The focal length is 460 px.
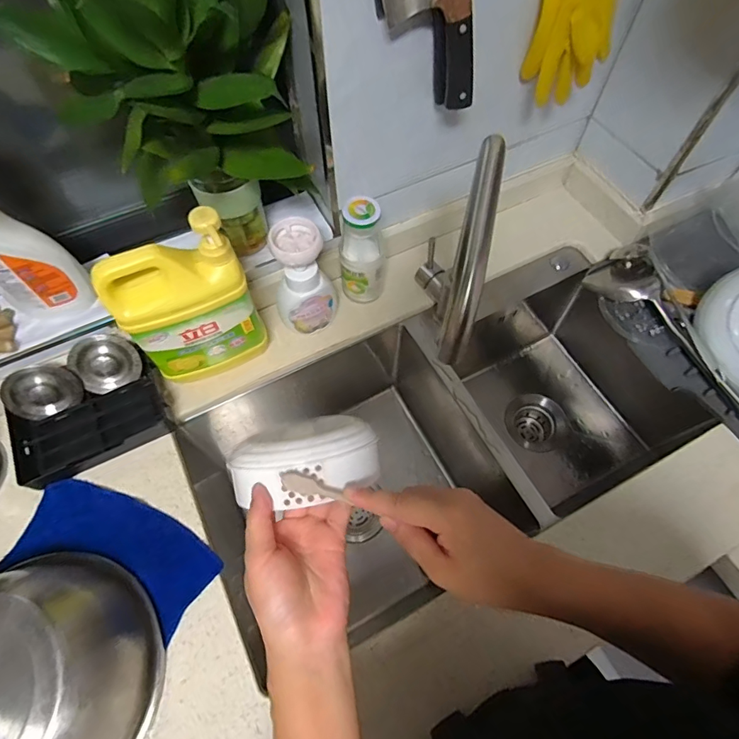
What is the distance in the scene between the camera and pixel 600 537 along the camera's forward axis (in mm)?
567

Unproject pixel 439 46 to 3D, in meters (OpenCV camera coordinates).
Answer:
(0.074, -0.341, 0.483)

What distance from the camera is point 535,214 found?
0.883 m

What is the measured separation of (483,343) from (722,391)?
0.490 m

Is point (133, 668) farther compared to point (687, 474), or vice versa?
point (687, 474)

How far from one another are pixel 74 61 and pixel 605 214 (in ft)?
2.491

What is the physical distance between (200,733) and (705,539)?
2.010 feet

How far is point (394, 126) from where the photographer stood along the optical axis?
631 millimetres

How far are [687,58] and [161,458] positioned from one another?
846 millimetres

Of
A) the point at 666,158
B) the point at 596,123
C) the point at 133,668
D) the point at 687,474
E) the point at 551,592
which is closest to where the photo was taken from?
the point at 551,592

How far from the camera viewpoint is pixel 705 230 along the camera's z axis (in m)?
0.754

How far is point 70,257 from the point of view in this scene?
0.544 metres

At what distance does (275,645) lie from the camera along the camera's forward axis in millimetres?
292

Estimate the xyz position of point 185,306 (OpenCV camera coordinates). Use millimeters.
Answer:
(-205, -70, 507)

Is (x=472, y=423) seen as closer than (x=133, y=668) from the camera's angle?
No

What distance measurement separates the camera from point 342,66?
0.581m

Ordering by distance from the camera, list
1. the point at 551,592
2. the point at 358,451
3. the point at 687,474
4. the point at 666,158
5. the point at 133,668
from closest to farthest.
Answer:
the point at 551,592 → the point at 358,451 → the point at 133,668 → the point at 687,474 → the point at 666,158

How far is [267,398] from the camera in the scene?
2.625ft

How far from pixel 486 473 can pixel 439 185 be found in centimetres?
42.8

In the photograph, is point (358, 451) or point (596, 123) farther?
point (596, 123)

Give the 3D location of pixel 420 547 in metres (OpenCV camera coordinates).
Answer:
(0.036, 0.126, 0.323)

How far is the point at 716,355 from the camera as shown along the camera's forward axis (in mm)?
625

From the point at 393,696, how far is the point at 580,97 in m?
0.863
